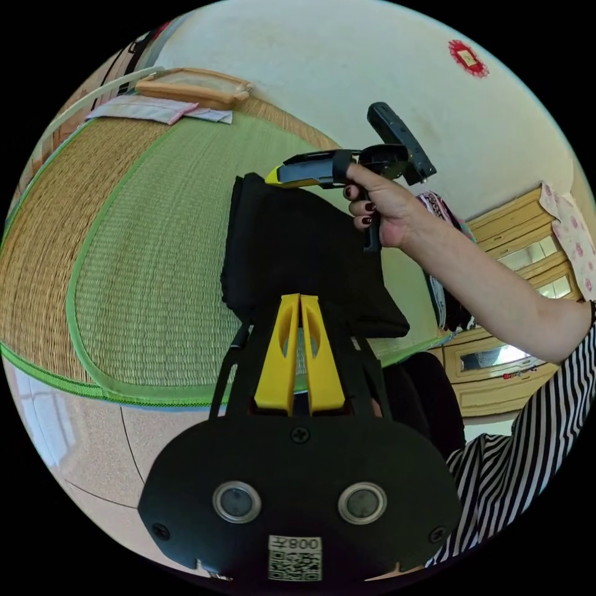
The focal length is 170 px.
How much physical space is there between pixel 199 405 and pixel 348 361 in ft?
0.480

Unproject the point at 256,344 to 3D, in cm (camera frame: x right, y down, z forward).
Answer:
(-2.2, 2.1, 8.5)

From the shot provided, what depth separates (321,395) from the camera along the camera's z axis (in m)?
0.064

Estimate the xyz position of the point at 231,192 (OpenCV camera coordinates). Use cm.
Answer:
(-10.4, -17.0, 22.4)

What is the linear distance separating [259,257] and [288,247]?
0.159ft

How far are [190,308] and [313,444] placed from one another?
0.534 feet

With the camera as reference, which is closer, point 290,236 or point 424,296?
point 290,236

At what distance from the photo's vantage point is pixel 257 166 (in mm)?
273

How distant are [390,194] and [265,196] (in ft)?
0.550

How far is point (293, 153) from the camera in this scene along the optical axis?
367 mm

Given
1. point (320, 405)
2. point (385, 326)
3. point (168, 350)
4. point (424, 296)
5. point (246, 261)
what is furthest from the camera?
point (424, 296)

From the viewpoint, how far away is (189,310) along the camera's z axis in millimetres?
153

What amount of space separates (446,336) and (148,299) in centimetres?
113.0

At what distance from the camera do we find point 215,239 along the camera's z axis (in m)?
0.191

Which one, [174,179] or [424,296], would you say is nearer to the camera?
[174,179]

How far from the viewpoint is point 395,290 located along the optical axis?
471 mm

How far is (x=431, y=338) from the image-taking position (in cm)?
60.7

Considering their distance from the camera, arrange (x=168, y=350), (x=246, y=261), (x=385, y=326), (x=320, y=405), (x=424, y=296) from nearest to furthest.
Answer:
(x=320, y=405) < (x=168, y=350) < (x=246, y=261) < (x=385, y=326) < (x=424, y=296)

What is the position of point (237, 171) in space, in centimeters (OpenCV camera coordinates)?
(-10.9, -23.1, 24.1)

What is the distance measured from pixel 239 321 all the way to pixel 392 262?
531mm

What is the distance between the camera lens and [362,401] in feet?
0.199

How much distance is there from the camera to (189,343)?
0.144 meters

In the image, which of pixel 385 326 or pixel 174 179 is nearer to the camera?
pixel 174 179
